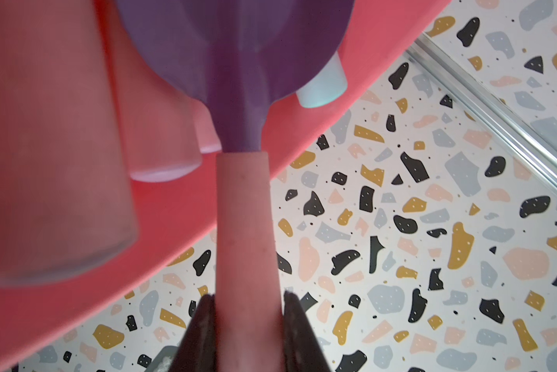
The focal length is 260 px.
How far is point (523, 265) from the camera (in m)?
0.440
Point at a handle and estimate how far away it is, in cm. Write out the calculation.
Position in the image: (248, 288)
Opposite edges: (216, 269), (276, 267)
Span in pixels = √((276 − 216)² + (269 − 267)²) = 60 px
Physical span ≈ 1.9 cm
Depth = focal length × physical span / span in pixels = 260 × 1.9 / 60 = 8.2 cm
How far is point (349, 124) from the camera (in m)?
0.489
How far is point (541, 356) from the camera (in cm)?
43.1
